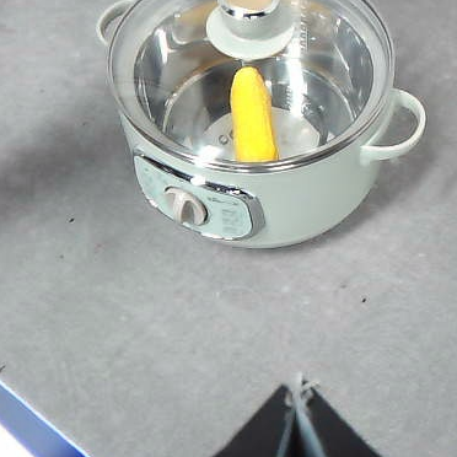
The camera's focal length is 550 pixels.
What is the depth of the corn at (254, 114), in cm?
53.6
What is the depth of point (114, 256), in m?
0.54
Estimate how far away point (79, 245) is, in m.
0.54
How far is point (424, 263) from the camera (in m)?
0.54
